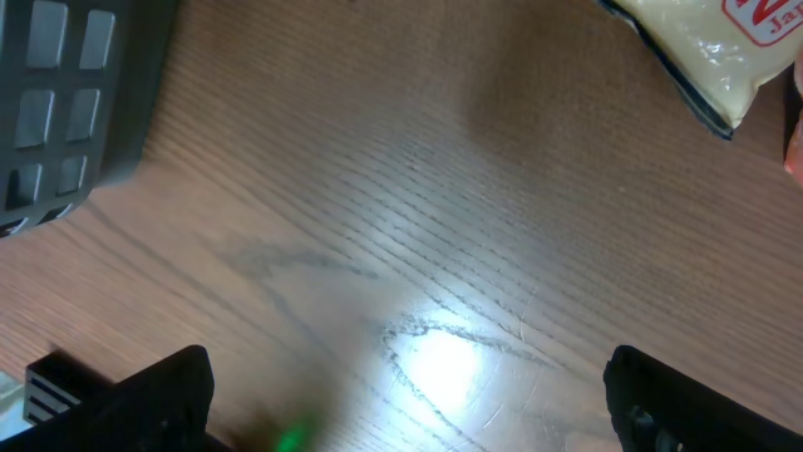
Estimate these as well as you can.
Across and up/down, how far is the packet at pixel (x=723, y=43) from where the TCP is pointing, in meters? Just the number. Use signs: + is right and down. (0.105, -0.068)
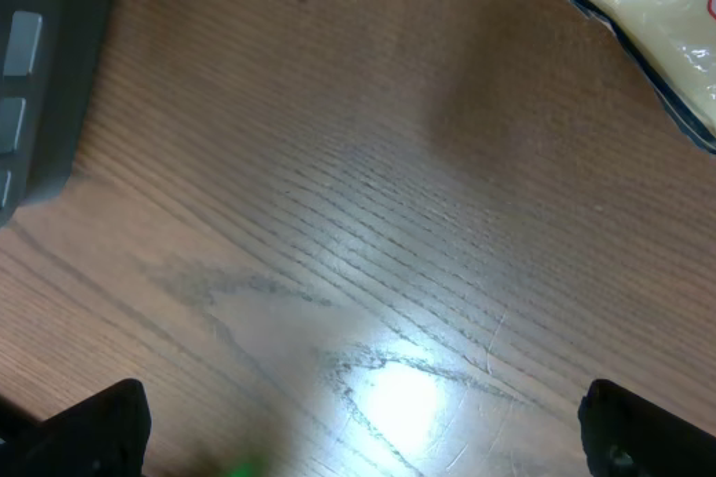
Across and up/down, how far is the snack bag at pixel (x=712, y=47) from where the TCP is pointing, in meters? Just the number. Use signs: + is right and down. (0.104, -0.068)
